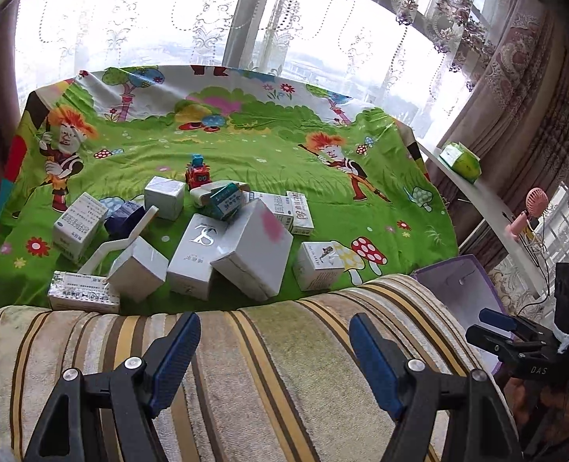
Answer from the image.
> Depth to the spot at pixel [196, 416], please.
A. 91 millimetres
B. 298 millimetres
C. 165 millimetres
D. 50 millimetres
A
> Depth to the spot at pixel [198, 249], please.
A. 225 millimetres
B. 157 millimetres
A
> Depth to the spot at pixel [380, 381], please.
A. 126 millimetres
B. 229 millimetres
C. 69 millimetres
C
